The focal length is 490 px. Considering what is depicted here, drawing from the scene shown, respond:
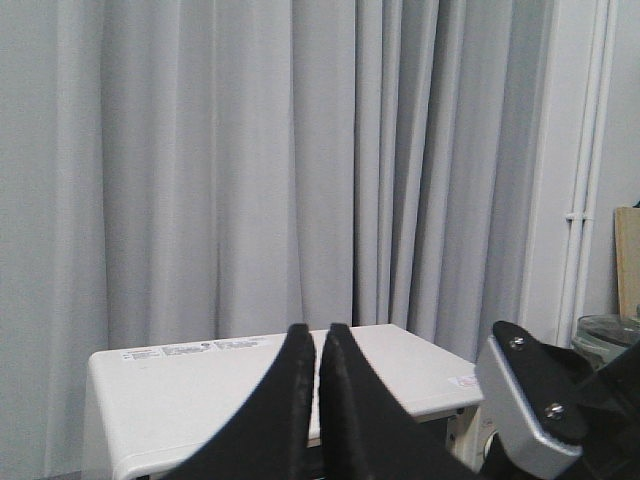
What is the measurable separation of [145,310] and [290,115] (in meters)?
0.335

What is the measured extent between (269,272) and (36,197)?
31.1 centimetres

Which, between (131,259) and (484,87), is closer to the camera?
(131,259)

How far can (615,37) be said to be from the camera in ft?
3.380

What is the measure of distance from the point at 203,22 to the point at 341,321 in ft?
1.652

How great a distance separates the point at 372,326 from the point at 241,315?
20.8cm

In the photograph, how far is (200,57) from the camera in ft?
2.201

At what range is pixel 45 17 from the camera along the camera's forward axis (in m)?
0.576

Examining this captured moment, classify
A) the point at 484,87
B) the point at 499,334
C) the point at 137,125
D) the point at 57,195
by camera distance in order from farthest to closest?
the point at 484,87 > the point at 137,125 > the point at 57,195 > the point at 499,334

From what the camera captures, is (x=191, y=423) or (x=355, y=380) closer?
(x=355, y=380)

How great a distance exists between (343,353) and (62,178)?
0.561 meters

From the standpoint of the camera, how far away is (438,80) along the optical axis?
871mm

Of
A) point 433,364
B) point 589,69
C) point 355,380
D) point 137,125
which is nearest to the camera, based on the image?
point 355,380

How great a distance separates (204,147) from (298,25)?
0.229 meters

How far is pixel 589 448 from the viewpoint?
217mm

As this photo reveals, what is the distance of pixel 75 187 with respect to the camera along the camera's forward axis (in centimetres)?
57.4

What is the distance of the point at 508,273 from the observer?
3.351ft

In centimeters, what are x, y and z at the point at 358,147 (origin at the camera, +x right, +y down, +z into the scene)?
(6.1, -11.7, 79.8)

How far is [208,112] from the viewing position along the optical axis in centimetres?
69.3

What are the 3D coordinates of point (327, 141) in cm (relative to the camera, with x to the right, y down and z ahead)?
(1.1, -12.3, 77.1)

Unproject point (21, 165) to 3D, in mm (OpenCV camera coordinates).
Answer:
(-351, -64, 584)

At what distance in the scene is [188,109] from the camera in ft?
2.160

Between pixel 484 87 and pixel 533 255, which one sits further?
pixel 533 255
